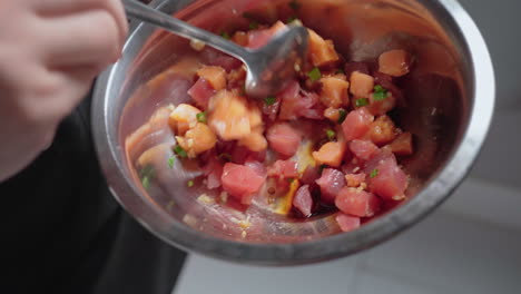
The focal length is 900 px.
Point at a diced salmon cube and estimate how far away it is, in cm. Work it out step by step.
Location: (229, 116)
Edge pixels: (218, 91), (238, 138)
Size in the image = sqrt((238 - 218)^2 + (138 - 91)^2) = 51 px
True size ≈ 2.3 cm
Depth = focal length * true size / size in the image = 900 * 2.3 / 51 = 40.6 cm
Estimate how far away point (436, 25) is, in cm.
39.4
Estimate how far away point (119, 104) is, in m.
0.404
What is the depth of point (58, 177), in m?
0.448
